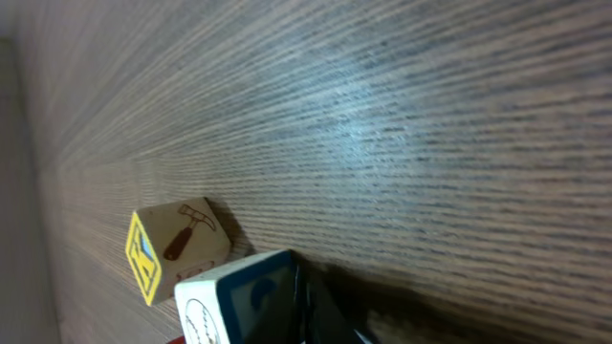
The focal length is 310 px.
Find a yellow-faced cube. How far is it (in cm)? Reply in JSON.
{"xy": [177, 245], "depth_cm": 11.8}
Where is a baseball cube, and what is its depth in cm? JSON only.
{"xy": [234, 300], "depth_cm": 8.3}
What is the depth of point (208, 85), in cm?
12.8
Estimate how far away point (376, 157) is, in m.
0.079
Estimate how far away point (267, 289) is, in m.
0.091
